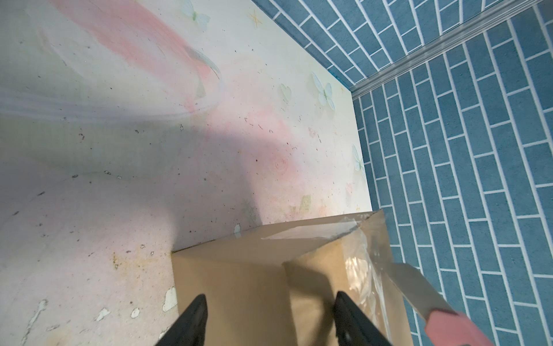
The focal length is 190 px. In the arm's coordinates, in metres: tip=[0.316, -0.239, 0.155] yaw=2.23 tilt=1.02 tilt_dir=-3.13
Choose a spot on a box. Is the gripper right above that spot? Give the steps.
Box: pixel (271, 274)
Going straight down, the gripper lands at: (267, 302)
Offset right in the picture: about -0.007 m, ignoring height (the point only appears right of the landing spot because of the viewpoint)
Offset up in the picture: about 0.013 m
Picture right, in the arm's axes = (cos(yaw), sin(yaw)) = (cos(2.23), sin(2.23)) = (-0.612, 0.790)
Picture up, in the arm's axes = (-sin(yaw), cos(yaw)) = (-0.790, -0.612)
Move = offset right * picture right + offset up * picture up = -0.007 * (-0.612, 0.790) + 0.013 * (-0.790, -0.612) = (-0.006, -0.013) m
Target = tip + move = (0.316, -0.239) + (-0.006, -0.013) = (0.310, -0.252) m
Distance to move = sqrt((-0.006)^2 + (-0.013)^2) = 0.014 m
Lined up (within 0.02 m)? 0.014 < 0.02, so yes
